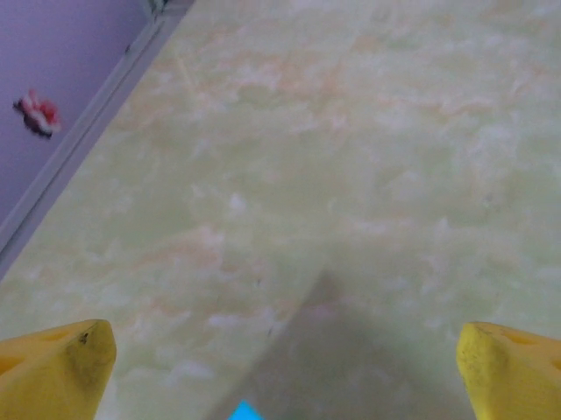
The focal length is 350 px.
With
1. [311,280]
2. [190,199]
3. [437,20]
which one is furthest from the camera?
[437,20]

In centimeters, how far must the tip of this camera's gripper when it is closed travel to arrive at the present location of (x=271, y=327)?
7.5

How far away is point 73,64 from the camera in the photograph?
33.6 cm

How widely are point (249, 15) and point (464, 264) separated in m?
0.304

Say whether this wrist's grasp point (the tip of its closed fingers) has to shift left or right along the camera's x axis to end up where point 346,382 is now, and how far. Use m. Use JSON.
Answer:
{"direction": "right", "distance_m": 0.027}

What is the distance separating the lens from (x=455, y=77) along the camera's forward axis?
23.8 centimetres

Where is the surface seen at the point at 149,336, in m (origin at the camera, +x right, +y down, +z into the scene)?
(-0.066, 0.064, 0.173)

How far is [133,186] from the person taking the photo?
234mm

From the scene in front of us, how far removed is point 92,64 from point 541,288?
0.418 metres

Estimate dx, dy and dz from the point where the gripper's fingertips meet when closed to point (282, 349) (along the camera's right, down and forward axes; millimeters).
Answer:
(0, 35, 63)

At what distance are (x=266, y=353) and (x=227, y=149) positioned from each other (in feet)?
0.452

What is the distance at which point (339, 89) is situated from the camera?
0.252m

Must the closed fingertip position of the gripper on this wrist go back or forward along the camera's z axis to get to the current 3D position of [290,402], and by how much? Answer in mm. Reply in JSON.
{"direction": "forward", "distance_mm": 51}

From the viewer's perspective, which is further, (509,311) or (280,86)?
(280,86)

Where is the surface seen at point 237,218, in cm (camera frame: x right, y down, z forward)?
(-2.5, 0.5, 20.4)

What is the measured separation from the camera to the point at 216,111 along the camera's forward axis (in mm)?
263

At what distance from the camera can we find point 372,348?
0.498ft

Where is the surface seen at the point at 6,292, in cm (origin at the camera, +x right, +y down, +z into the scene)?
(-16.4, 5.0, 20.4)

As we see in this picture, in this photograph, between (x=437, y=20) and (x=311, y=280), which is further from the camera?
(x=437, y=20)

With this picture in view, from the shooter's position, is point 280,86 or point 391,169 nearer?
point 391,169

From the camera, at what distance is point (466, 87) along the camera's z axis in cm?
23.0

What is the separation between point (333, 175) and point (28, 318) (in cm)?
19.3

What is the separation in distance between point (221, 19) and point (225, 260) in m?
0.269

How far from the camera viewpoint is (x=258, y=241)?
0.193 meters

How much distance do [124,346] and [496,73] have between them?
28.6 cm

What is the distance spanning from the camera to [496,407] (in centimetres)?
7.9

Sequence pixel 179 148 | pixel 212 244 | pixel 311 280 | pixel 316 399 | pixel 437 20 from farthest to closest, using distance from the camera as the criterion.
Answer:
1. pixel 437 20
2. pixel 179 148
3. pixel 212 244
4. pixel 311 280
5. pixel 316 399
